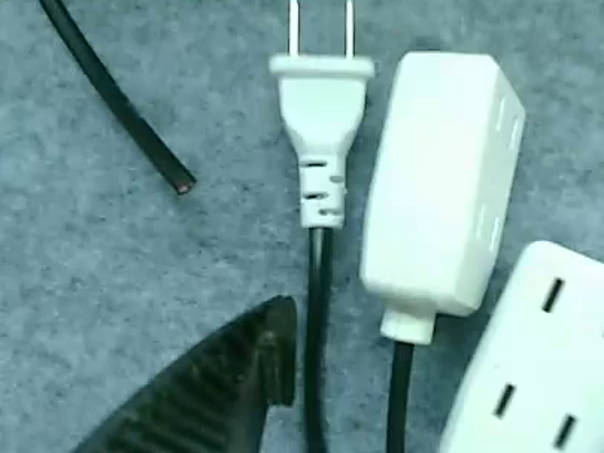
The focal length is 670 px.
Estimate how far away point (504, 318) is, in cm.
12.8
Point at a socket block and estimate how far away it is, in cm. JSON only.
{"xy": [442, 179], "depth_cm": 12.9}
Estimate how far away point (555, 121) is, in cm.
14.9
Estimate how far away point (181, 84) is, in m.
0.178
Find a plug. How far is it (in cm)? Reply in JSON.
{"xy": [322, 121], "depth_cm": 15.2}
